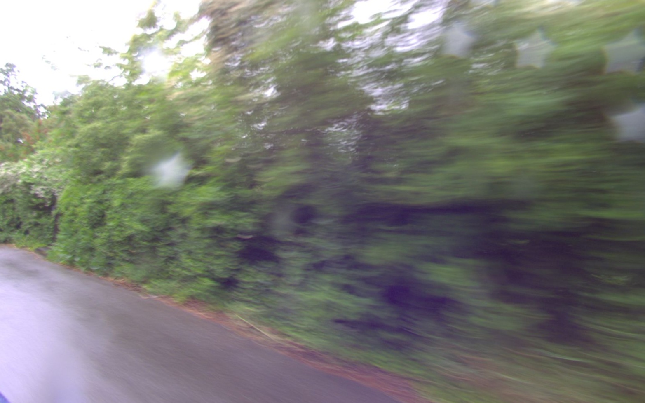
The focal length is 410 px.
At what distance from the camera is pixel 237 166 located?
5550 mm

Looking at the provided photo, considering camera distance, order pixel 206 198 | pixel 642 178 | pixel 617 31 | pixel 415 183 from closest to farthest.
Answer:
pixel 617 31 → pixel 642 178 → pixel 415 183 → pixel 206 198

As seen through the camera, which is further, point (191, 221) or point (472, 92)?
point (191, 221)

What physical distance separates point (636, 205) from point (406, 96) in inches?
57.5

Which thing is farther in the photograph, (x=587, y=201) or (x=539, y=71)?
(x=539, y=71)

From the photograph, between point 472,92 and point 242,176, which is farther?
point 242,176

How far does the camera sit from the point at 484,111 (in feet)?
8.59

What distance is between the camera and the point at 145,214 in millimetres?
6992

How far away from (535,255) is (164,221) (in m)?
5.36

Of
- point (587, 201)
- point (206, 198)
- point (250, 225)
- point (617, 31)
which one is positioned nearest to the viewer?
point (617, 31)

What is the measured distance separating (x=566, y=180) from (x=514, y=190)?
27 centimetres

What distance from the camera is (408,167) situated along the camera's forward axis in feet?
11.0

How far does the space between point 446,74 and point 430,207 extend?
110 cm

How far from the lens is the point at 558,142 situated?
2245 mm

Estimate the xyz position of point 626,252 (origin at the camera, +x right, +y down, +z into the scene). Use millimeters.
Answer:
(2005, 327, 2716)

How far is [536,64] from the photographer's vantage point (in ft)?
8.99

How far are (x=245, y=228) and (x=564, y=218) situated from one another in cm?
356

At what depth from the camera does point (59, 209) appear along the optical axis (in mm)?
10900

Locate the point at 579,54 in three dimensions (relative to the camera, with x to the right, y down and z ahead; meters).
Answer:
(1.50, -0.83, 2.39)

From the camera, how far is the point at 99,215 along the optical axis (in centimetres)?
853

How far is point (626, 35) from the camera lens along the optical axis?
80.2 inches

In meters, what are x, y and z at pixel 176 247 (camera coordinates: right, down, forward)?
(-2.28, 0.70, 6.43)

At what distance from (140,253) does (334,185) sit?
5225 millimetres
